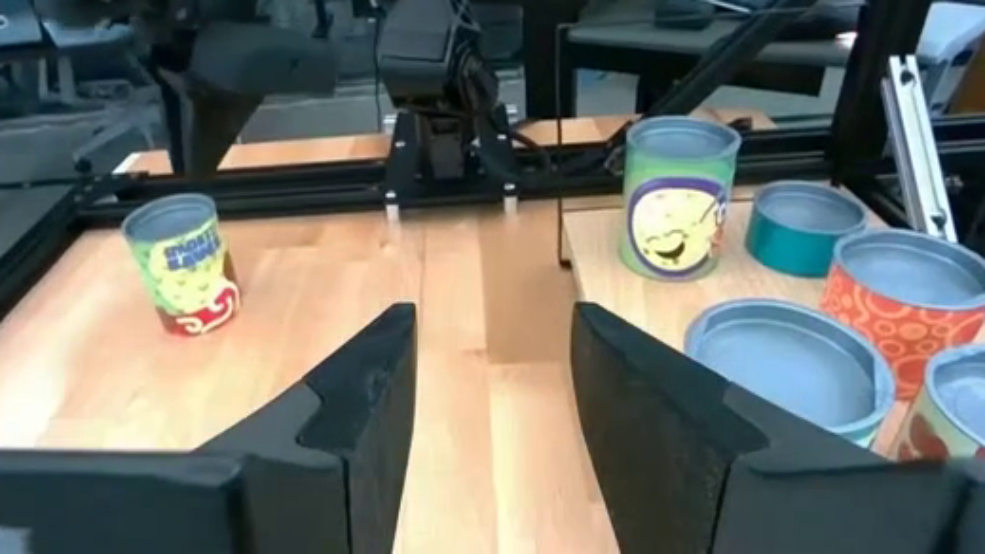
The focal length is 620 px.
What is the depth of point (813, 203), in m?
0.387
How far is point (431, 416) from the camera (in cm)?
36.7
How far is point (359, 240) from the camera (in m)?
0.541
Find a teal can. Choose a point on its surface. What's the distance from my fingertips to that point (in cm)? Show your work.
Where the fingertips would meet: pixel (491, 325), depth ≈ 11.0 cm
Teal can: pixel (680, 167), depth ≈ 34.6 cm
Forward = object depth - fingertip depth = 34.6 - 11.0 = 23.6 cm
Right of the fingertips ≈ 12.9 cm
Down from the fingertips ≈ -4.7 cm
Total distance = √(forward² + right² + down²) = √(23.6² + 12.9² + (-4.7)²) = 27.3 cm
